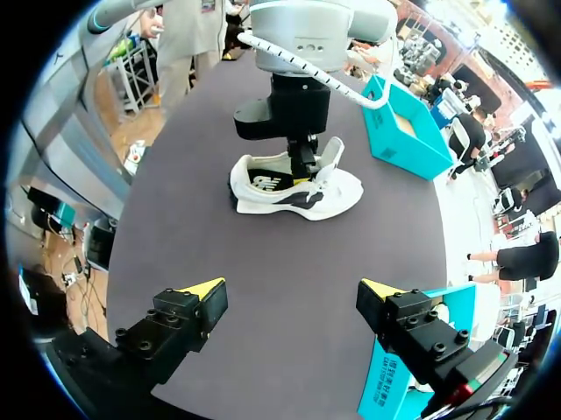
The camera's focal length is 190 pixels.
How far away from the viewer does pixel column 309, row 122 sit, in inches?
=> Maybe 8in.
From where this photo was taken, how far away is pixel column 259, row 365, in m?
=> 0.27m.
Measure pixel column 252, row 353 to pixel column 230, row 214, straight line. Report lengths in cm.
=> Somewhere around 29cm.
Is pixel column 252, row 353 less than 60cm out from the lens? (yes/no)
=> yes
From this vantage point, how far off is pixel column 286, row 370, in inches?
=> Roughly 11in from the viewpoint.
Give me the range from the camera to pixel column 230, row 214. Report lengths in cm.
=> Around 37cm.
